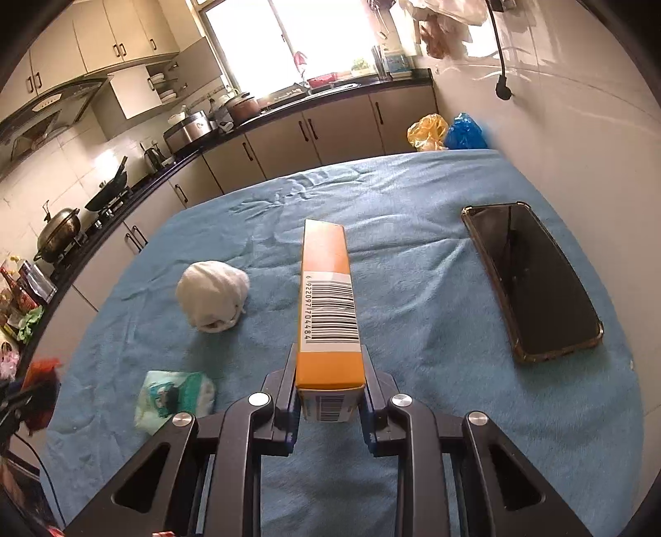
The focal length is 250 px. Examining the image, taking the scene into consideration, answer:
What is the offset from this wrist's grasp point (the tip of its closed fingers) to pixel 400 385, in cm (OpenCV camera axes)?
(4.2, 2.1, 0.4)

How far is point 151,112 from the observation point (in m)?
1.192

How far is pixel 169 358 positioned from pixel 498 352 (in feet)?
0.887

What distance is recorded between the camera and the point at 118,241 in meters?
0.835

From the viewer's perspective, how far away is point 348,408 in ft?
0.307

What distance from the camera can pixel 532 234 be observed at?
0.530 ft

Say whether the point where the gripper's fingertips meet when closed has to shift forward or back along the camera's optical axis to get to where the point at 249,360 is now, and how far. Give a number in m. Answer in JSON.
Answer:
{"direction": "forward", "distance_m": 0.049}

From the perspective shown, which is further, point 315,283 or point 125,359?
point 125,359

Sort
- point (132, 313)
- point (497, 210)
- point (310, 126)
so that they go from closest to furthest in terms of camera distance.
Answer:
point (497, 210), point (132, 313), point (310, 126)

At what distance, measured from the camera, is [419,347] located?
14.5 cm

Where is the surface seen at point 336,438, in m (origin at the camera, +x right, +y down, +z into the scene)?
(0.006, 0.086, 0.123)

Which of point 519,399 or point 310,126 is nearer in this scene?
point 519,399

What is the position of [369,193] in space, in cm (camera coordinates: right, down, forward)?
(5.4, -11.2, 29.1)

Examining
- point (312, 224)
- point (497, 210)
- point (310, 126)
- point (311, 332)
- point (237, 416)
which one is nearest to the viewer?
point (237, 416)

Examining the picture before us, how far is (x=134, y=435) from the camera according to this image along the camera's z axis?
15.1 cm

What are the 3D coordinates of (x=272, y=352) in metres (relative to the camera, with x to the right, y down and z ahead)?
(-0.038, 0.049, 0.177)

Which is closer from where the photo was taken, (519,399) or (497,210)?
(519,399)

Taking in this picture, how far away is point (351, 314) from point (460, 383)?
81 millimetres

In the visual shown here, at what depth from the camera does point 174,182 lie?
3.784ft

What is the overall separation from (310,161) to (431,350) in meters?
1.406

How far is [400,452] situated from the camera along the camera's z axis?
0.065m

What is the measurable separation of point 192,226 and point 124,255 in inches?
31.47

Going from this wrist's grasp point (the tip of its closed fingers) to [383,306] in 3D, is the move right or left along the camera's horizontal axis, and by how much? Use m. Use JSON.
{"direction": "right", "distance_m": 0.040}

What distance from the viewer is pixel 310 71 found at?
1312 millimetres

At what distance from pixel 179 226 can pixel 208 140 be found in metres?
1.331

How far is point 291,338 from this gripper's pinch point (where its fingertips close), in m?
0.058

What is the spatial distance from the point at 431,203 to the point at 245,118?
5.768 feet
